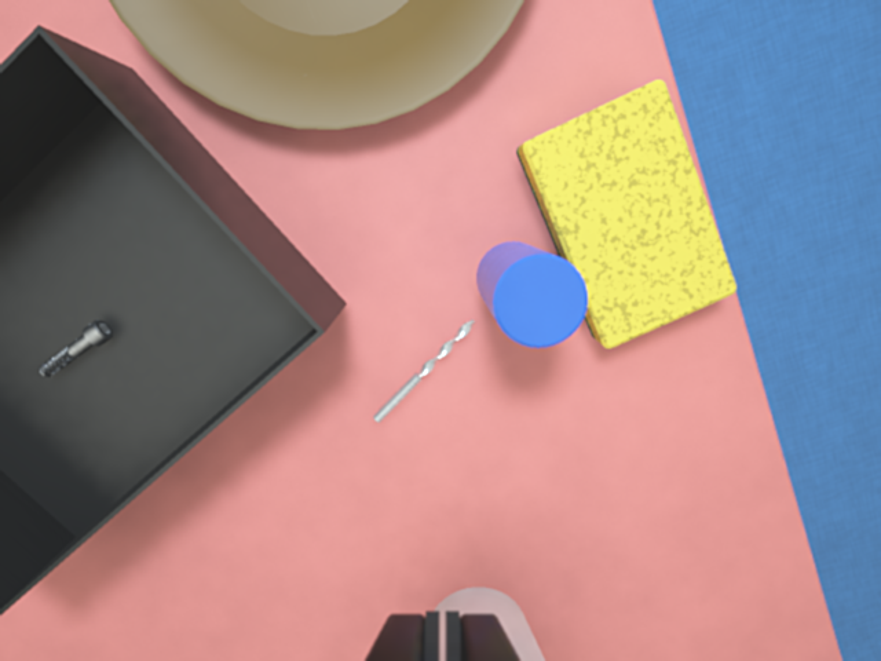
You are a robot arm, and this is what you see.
Question: I'm the arm. In my wrist camera, how far is the sponge at pixel <629, 214> above or below where I'm pointing (cm)? Roughly is fine.
Answer: 7 cm up in the tool frame.

Question: In the gripper frame, what's the up/down move from the current aim to the bolt at pixel <90, 339> (cm)? Roughly is fine.
Answer: Shift 1 cm up to line up.

Question: What horizontal-and-vertical displacement aligns the gripper with the bin at pixel <131, 277> (cm)? Roughly is fine.
Answer: About 17 cm left and 4 cm up.

Question: Tell me how far into the scene the cylinder at pixel <532, 294> sits, measured from the camera. I need it in cm. Roughly is fine.
Answer: Roughly 24 cm.

Question: point <420, 245> less than 20 cm from the end effector fingertips
Answer: no

